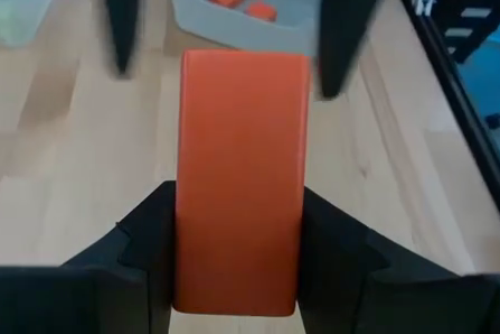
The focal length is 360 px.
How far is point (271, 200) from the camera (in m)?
0.087
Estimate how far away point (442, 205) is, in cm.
34.4
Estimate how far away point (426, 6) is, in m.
0.488
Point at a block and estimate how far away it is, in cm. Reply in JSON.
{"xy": [243, 165], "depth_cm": 8.7}
